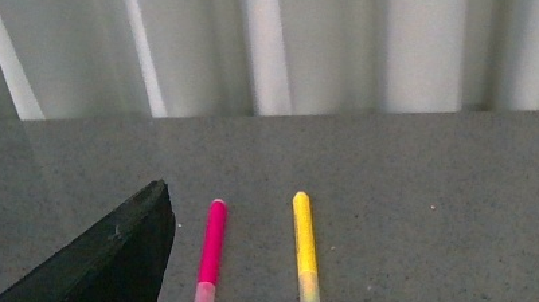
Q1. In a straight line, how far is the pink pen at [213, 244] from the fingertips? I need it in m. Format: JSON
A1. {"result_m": 0.400}

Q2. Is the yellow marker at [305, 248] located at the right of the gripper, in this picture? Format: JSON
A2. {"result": false}

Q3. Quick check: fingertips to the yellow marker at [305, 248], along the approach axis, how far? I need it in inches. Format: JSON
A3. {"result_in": 9.8}

